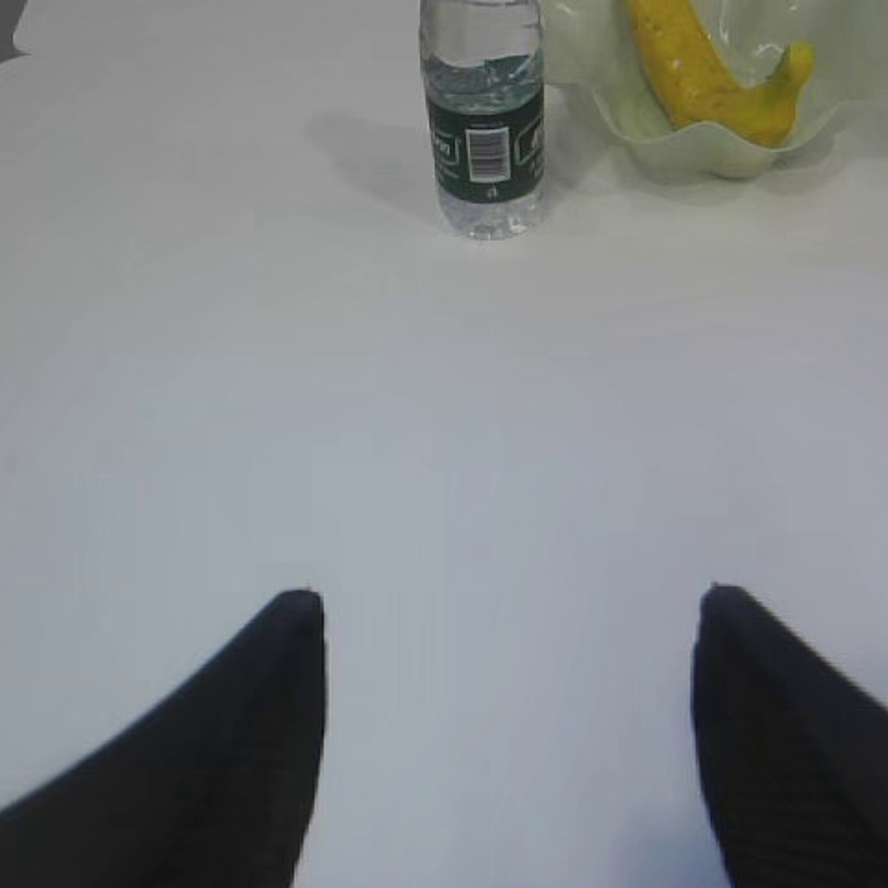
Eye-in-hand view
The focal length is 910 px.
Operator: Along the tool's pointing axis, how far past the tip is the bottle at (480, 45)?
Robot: The approach-axis offset between the TCP and the bottle at (480, 45) is 338 millimetres.
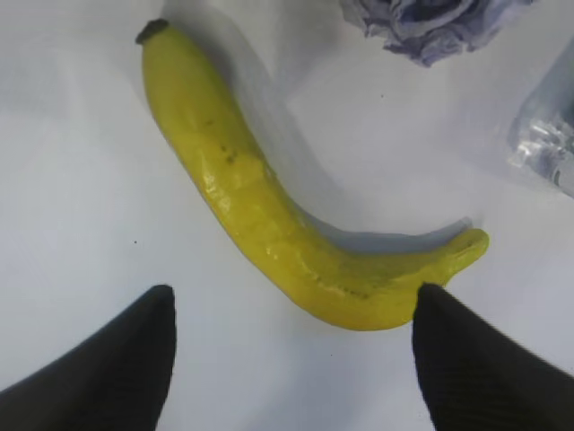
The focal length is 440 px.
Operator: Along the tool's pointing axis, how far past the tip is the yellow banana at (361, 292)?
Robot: The approach-axis offset between the TCP and the yellow banana at (361, 292) is 79 millimetres.
